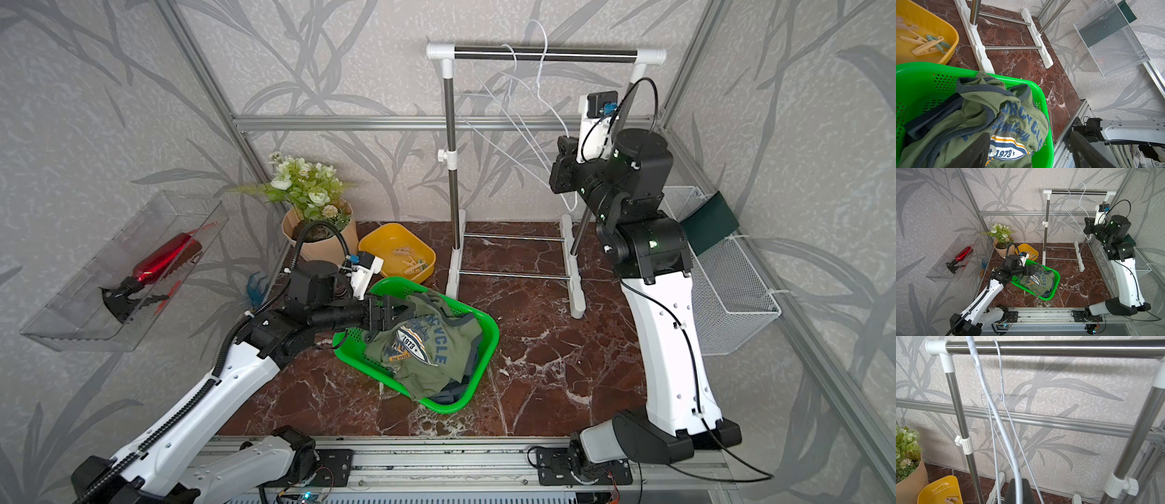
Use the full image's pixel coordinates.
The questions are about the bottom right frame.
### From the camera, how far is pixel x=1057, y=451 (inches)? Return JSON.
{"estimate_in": 23.9}

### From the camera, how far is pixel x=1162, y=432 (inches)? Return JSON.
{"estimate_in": 18.1}

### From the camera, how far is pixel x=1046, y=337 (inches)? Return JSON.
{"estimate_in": 15.5}

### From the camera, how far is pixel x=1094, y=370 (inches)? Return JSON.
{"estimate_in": 16.6}

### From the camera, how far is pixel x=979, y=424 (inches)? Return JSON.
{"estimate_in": 23.8}

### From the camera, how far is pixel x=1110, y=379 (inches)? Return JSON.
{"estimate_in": 16.9}

